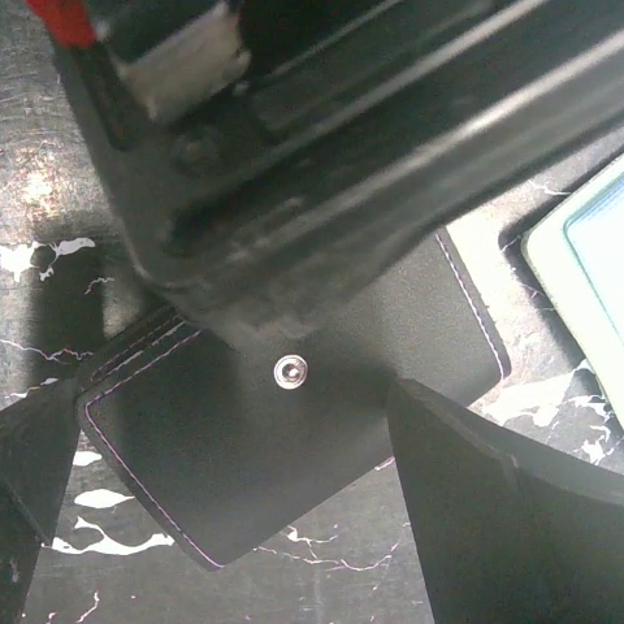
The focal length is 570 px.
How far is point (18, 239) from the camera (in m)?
0.156
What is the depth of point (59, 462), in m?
0.129
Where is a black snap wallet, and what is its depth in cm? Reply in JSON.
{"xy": [234, 429], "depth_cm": 14.6}
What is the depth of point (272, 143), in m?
0.043
